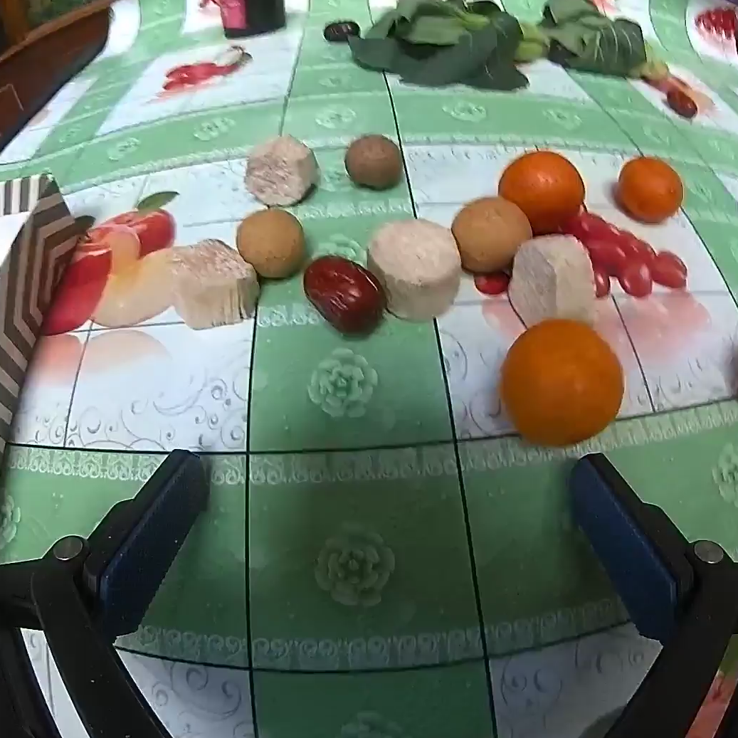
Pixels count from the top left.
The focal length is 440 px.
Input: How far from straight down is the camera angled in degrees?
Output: 28
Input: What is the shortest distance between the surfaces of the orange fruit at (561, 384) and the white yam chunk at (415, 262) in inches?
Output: 1.2
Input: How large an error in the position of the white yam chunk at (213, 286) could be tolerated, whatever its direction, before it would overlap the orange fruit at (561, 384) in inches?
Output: 3.0
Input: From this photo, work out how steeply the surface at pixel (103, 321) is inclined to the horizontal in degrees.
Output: 0
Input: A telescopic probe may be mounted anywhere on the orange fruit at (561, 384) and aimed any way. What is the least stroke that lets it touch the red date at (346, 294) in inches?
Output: 1.5
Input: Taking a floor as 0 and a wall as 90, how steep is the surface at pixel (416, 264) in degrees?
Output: 11
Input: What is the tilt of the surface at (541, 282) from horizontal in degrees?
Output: 77
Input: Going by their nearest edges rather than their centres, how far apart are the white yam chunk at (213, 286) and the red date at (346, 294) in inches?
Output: 0.7
